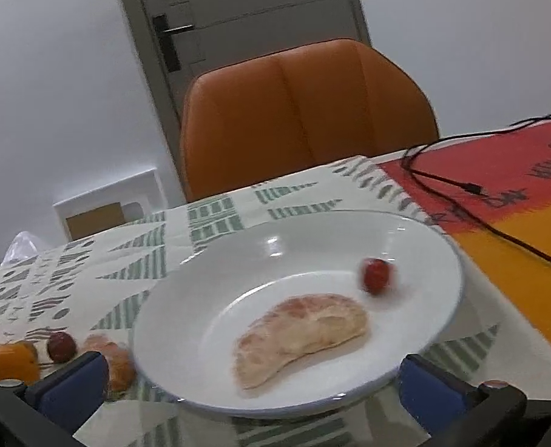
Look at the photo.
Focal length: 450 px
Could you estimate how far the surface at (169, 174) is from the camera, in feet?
5.8 feet, roughly.
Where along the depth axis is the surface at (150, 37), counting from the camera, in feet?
Somewhere near 5.2 feet.
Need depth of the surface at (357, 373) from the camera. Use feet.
About 0.8 feet from the camera.
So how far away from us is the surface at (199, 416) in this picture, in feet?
I'd say 0.8 feet.
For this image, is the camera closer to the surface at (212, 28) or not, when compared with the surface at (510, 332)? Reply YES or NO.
NO
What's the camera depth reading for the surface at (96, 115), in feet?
The surface at (96, 115) sits about 5.4 feet away.
